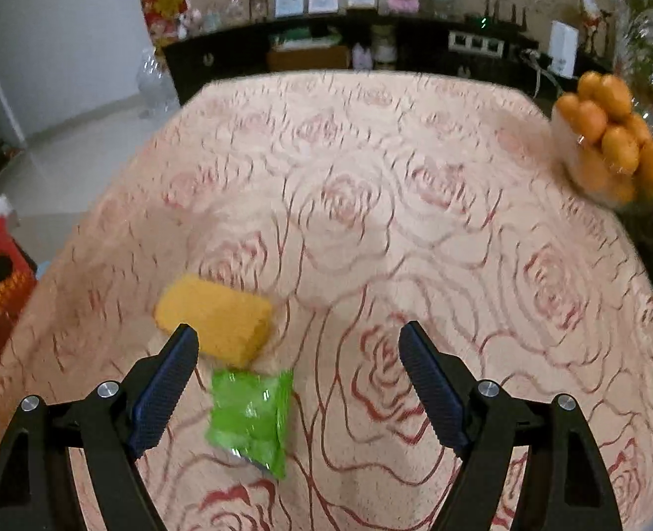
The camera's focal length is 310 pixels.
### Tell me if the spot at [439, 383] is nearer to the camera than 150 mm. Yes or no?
yes

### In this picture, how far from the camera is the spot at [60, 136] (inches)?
68.5 in

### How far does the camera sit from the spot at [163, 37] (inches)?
50.6 in

